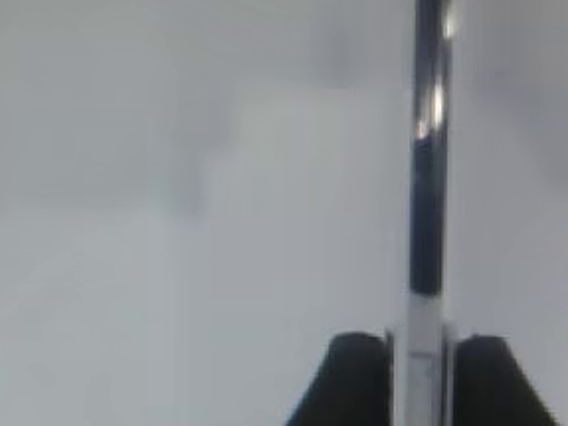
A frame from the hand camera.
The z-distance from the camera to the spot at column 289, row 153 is 195 mm.
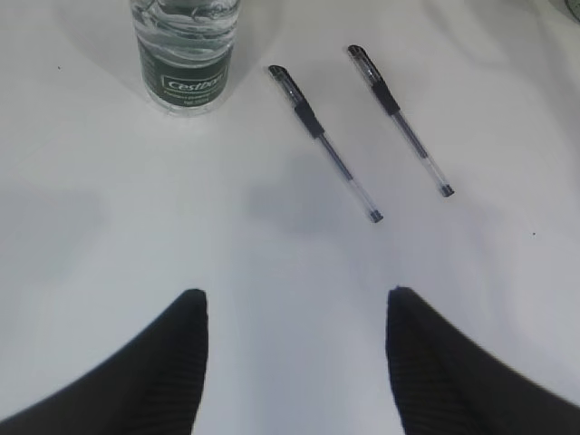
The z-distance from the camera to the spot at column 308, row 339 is 320 mm.
